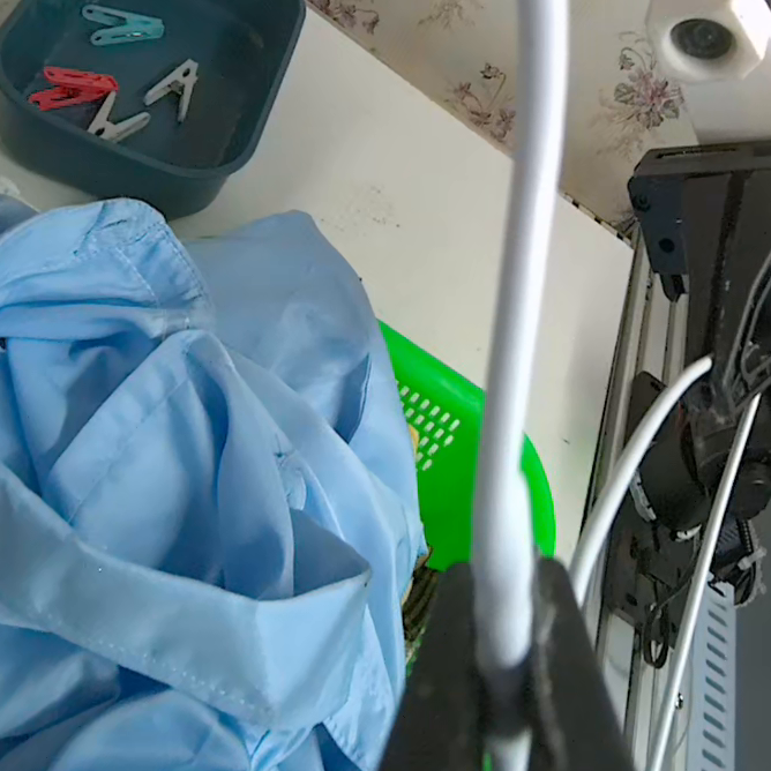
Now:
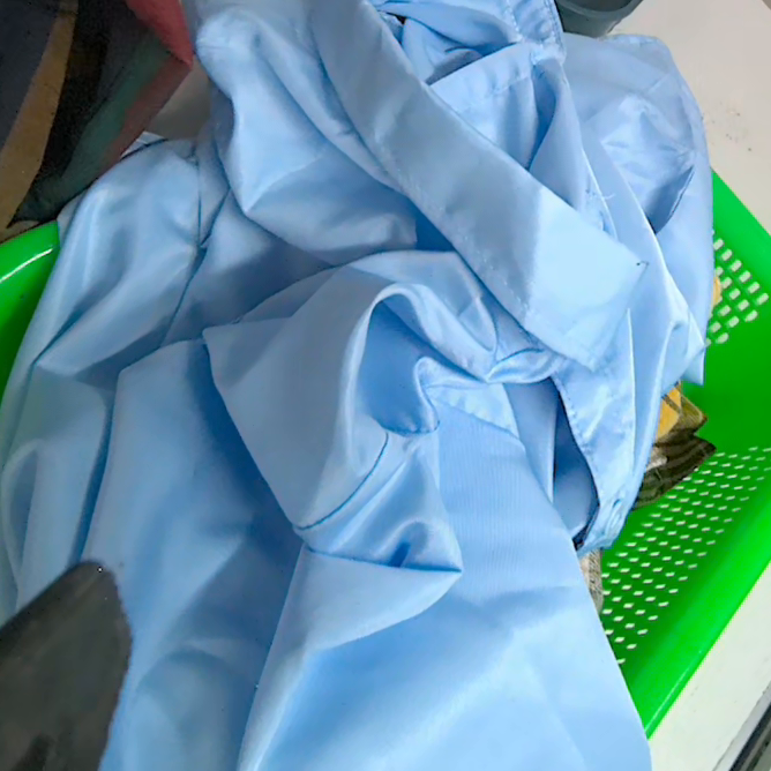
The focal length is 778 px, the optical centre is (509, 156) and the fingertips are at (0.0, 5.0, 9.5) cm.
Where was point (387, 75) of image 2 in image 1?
[35, 540]
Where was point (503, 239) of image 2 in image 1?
[229, 666]
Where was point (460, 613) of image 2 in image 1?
out of view
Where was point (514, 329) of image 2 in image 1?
[262, 728]
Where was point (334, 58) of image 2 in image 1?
out of view
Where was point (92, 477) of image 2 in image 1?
out of view
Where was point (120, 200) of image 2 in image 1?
out of view
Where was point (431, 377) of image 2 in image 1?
out of view
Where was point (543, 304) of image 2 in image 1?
[284, 700]
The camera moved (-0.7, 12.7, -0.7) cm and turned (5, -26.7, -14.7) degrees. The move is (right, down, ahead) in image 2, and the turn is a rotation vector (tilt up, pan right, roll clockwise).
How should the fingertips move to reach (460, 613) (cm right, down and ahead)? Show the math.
Match in image 1: out of view, so can't triangulate
Depth by eye ≈ 22.5 cm
Right of the camera ≈ -1.4 cm
Down from the camera ≈ 12.4 cm
Offset = (right, down, depth) − fingertips = (-1.4, 12.4, 22.5) − (0.0, 5.0, 9.5) = (-1.4, 7.4, 13.0) cm
Between the fingers? no
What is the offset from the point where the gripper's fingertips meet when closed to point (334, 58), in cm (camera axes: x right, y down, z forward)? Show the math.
Match in image 1: out of view, so can't triangulate
Depth by eye ≈ 29.1 cm
Right of the camera ≈ -6.5 cm
Down from the camera ≈ -3.4 cm
Offset = (right, down, depth) − fingertips = (-6.5, -3.4, 29.1) − (0.0, 5.0, 9.5) = (-6.5, -8.4, 19.6) cm
Between the fingers? no
